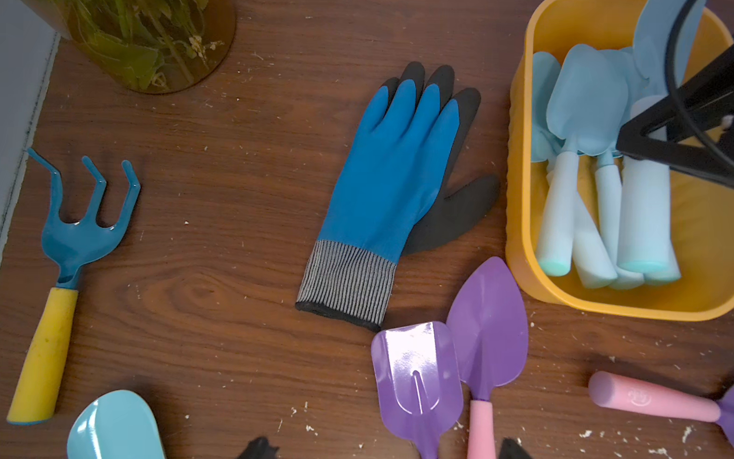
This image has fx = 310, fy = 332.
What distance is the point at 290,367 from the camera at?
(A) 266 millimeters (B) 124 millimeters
(A)
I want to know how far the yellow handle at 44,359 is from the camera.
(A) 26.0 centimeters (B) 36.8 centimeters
(A)
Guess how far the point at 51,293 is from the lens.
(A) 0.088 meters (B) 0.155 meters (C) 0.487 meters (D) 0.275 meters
(D)
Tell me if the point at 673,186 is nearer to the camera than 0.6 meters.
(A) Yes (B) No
(A)
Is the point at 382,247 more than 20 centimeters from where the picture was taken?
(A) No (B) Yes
(B)
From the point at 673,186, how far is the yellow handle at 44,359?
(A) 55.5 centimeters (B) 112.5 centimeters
(A)
